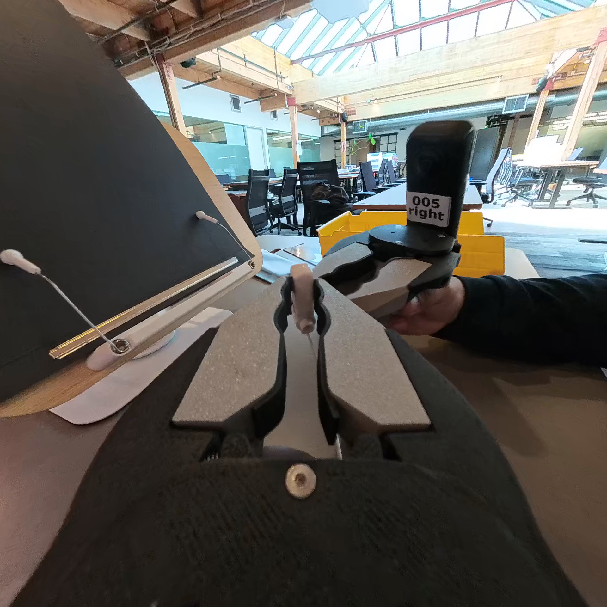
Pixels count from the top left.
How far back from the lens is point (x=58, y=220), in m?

0.204

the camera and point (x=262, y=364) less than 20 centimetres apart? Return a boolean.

true

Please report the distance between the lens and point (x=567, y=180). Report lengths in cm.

453.9

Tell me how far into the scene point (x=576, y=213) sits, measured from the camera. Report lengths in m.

4.072

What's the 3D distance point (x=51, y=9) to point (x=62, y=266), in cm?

34.3

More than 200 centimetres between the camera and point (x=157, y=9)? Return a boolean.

true

